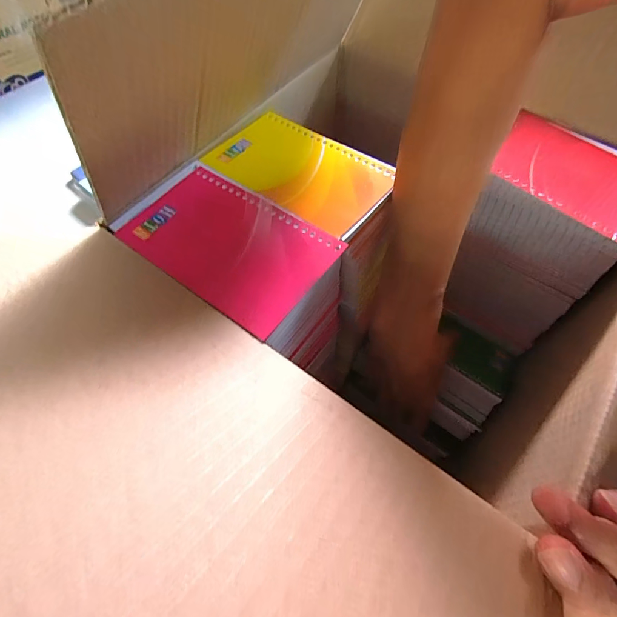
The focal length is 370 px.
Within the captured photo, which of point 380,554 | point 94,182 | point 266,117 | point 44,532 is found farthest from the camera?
point 266,117

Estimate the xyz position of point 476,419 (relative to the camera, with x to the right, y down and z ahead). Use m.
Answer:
(0.158, 0.105, 0.343)

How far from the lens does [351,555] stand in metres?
0.118

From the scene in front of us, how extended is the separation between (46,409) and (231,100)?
0.229 meters

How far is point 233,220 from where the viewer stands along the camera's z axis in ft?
0.787

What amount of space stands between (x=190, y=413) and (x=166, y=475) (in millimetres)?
27

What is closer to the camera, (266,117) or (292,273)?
(292,273)

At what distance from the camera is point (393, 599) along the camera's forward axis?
4.38 inches

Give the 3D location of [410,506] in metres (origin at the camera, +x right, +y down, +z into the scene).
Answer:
(0.039, 0.075, 0.139)

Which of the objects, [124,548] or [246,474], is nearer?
[124,548]

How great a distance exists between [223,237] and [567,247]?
0.240 meters

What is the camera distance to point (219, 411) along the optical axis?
5.86 inches

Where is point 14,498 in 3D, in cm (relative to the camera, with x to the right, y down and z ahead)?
(-8.2, 5.3, 10.2)

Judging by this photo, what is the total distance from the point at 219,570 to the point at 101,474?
0.154 ft

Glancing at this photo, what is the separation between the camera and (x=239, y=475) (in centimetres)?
12.9

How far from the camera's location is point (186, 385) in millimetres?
155

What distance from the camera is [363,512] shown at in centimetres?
13.2

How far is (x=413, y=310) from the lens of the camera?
26.2 cm

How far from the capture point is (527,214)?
0.850 ft

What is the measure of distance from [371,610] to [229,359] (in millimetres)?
109

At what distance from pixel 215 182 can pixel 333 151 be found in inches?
3.63

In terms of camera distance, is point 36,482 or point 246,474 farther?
point 246,474

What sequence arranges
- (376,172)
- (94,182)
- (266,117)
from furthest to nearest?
1. (266,117)
2. (376,172)
3. (94,182)
